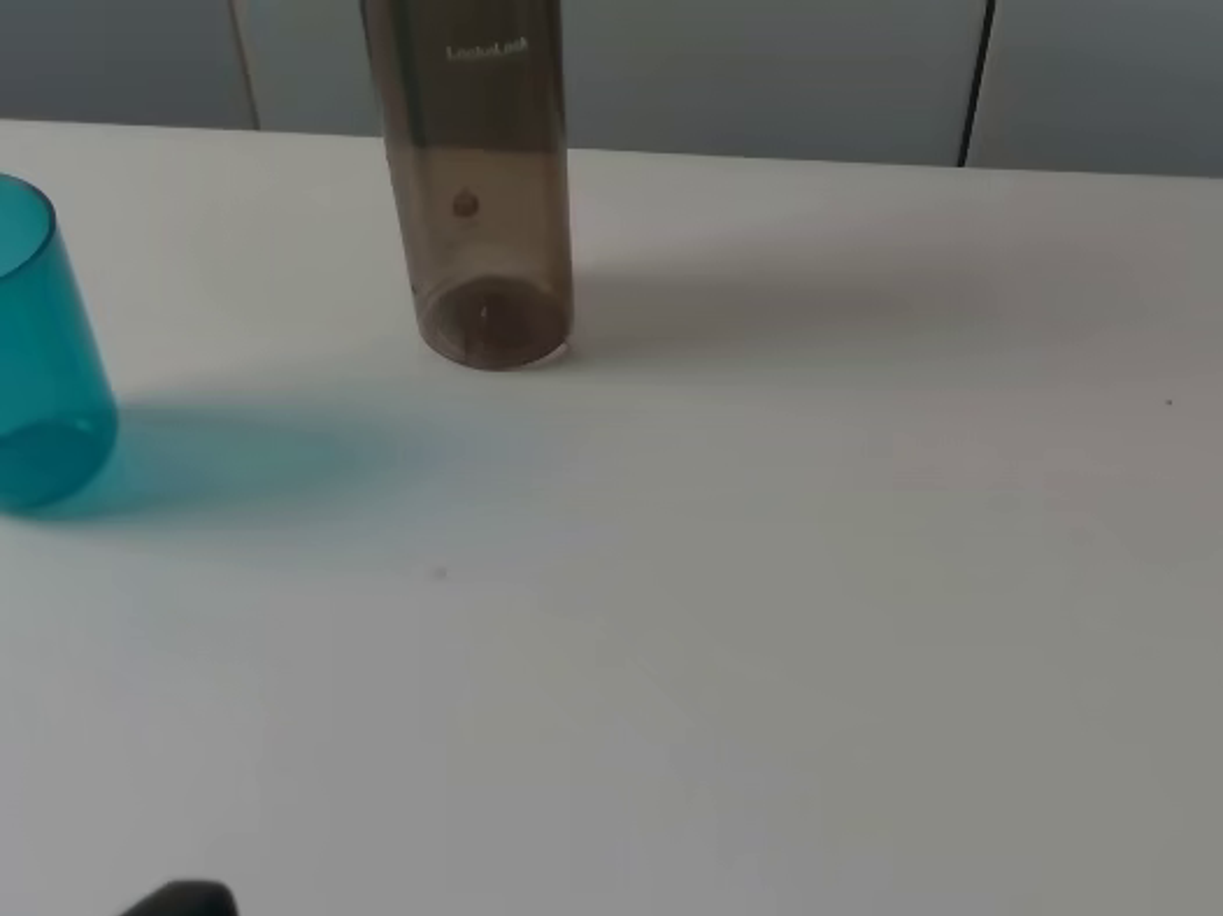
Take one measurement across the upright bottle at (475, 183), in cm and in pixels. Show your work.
Actual span ≈ 5.4 cm
Endpoints: (394, 187), (566, 180)
Apparent span = √((566 − 394)² + (187 − 180)²) = 172 px
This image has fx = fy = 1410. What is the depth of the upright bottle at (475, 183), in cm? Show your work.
Depth = focal length × actual span / apparent span = 1410 × 5.4 / 172 = 44.3 cm
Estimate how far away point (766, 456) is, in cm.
48.2
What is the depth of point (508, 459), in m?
0.470
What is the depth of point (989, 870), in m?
0.374
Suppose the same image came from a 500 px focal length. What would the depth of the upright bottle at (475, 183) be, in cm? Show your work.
Depth = focal length × actual span / apparent span = 500 × 5.4 / 172 = 15.7 cm
